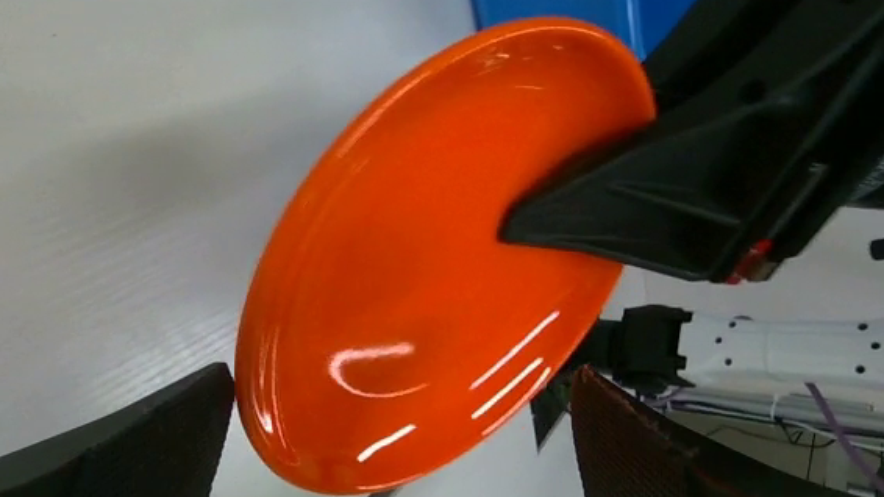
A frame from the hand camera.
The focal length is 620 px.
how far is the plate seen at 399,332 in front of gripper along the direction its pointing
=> 1.2 in forward.
